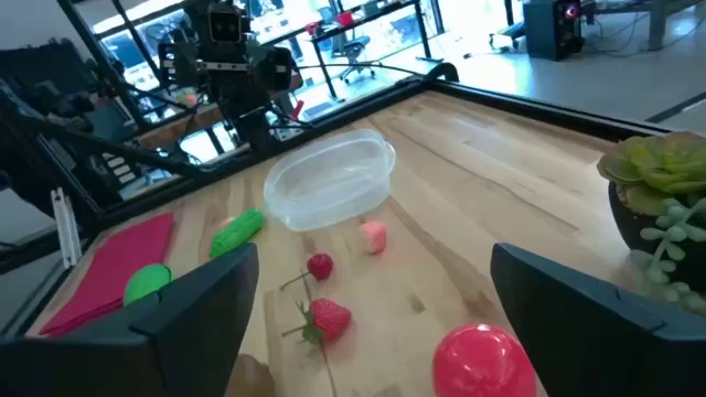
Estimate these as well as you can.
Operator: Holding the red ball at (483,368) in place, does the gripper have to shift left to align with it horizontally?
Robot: No.
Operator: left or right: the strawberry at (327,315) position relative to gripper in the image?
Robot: Left.
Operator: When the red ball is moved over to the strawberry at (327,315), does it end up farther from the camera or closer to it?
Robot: Farther.
